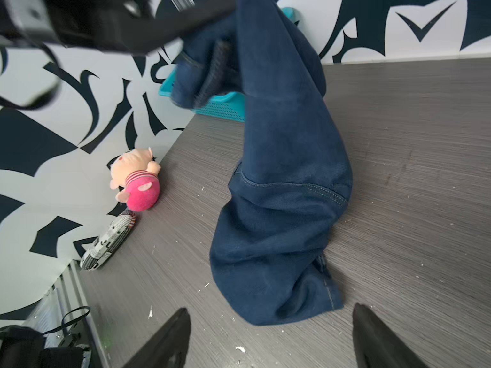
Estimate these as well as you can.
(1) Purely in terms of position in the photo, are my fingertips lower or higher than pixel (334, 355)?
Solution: higher
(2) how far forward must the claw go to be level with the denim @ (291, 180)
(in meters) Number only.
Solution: 0.146
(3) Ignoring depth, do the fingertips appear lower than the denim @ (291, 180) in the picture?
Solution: yes
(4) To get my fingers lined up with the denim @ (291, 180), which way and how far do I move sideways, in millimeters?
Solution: right: 21
